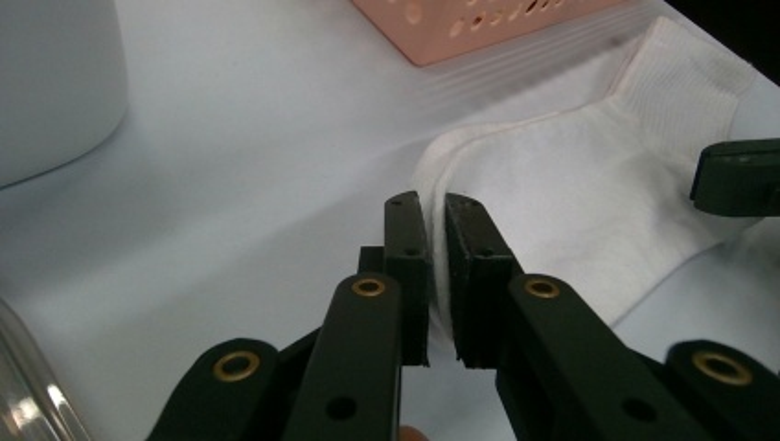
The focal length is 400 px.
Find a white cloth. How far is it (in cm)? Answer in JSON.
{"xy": [578, 175], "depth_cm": 17.5}
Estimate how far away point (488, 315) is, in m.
0.079
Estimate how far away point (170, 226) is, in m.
0.115
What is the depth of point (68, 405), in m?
0.087
